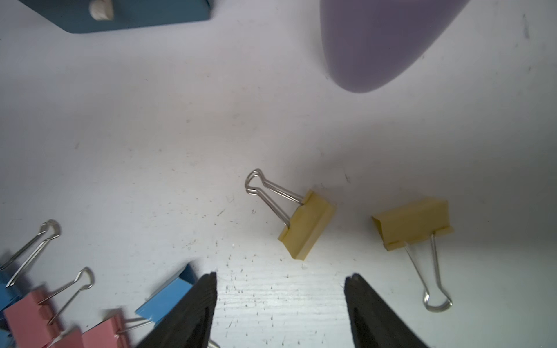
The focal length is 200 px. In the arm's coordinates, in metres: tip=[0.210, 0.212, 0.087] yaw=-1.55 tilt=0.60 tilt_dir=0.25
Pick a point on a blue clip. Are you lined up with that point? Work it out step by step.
Blue clip: at (161, 302)
Going straight down, the gripper lands at: (292, 248)
Gap right in the image ≈ -0.115 m
Gap up in the image ≈ -0.048 m
Image right, in the arm's axes = (cos(yaw), sin(yaw)) = (cos(-1.55), sin(-1.55)) = (0.021, -1.000)
Image up, in the arm's axes = (-sin(yaw), cos(yaw)) = (1.000, 0.021)
Move = gap right · image right + gap up · image up = -0.115 · (0.021, -1.000) + (-0.048) · (1.000, 0.021) = (-0.050, 0.114) m
New position = tip + move = (0.210, 0.212) + (-0.050, 0.114) = (0.160, 0.326) m
Length of the move = √((-0.050)² + 0.114²) = 0.124 m
Lined up (within 0.02 m)? 0.124 ≥ 0.02, so no
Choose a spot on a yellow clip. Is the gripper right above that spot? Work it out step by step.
Yellow clip: at (304, 227)
Going straight down, the gripper lands at: (292, 248)
Gap right in the image ≈ 0.010 m
Gap up in the image ≈ 0.016 m
Image right, in the arm's axes = (cos(yaw), sin(yaw)) = (cos(-1.55), sin(-1.55)) = (0.021, -1.000)
Image up, in the arm's axes = (-sin(yaw), cos(yaw)) = (1.000, 0.021)
Move = gap right · image right + gap up · image up = 0.010 · (0.021, -1.000) + 0.016 · (1.000, 0.021) = (0.016, -0.010) m
New position = tip + move = (0.210, 0.212) + (0.016, -0.010) = (0.226, 0.202) m
Length of the move = √(0.016² + (-0.010)²) = 0.019 m
Lined up (within 0.02 m)? 0.019 < 0.02, so yes
